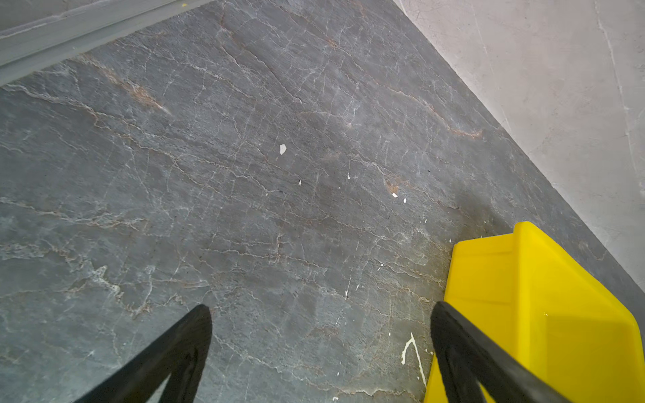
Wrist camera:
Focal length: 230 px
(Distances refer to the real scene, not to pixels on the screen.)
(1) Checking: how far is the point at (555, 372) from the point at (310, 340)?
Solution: 295 millimetres
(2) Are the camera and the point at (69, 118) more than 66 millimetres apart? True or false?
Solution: True
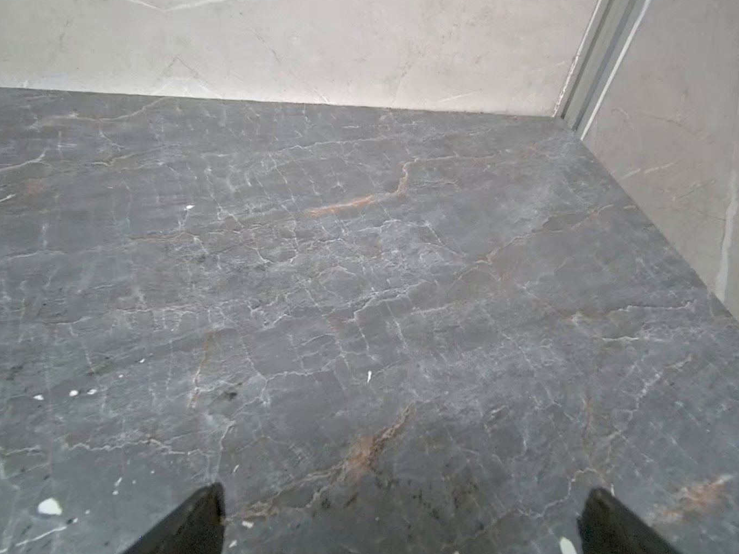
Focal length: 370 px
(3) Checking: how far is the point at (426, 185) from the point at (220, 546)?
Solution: 266 millimetres
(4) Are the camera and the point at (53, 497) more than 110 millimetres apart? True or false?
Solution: True
